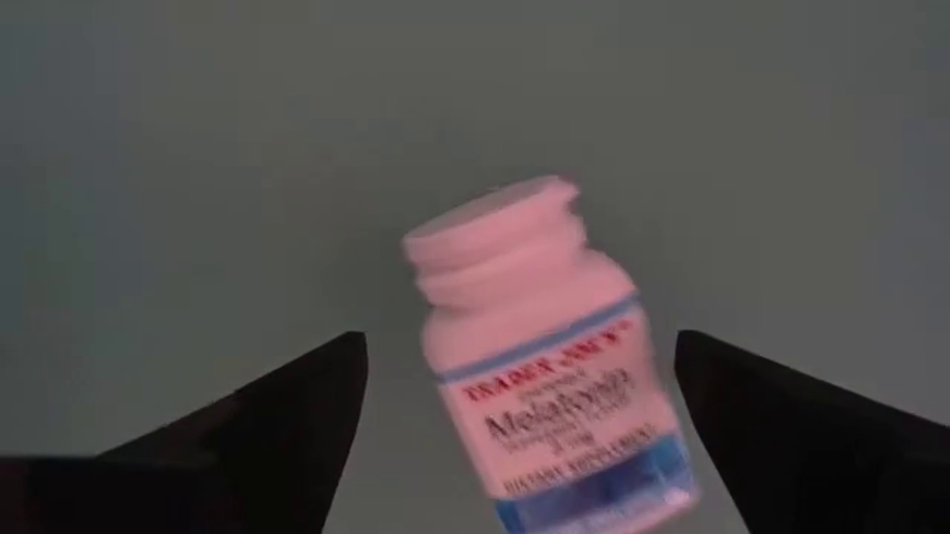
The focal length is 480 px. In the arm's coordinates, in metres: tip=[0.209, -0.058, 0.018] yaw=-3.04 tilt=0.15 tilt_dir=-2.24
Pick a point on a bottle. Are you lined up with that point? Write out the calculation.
Bottle: pixel (539, 347)
Spot straight below the gripper: (523, 355)
Offset right in the image ≈ 0.001 m
Offset up in the image ≈ 0.008 m
Image right, in the arm's axes = (cos(yaw), sin(yaw)) = (cos(-3.04), sin(-3.04)) = (-0.995, -0.101)
Image up, in the arm's axes = (-sin(yaw), cos(yaw)) = (0.101, -0.995)
Move = offset right · image right + offset up · image up = 0.001 · (-0.995, -0.101) + 0.008 · (0.101, -0.995) = (0.000, -0.008) m
New position = tip + move = (0.209, -0.058) + (0.000, -0.008) = (0.209, -0.066) m
Length of the move = √(0.000² + (-0.008)²) = 0.008 m
Lined up (within 0.02 m)? 0.008 < 0.02, so yes
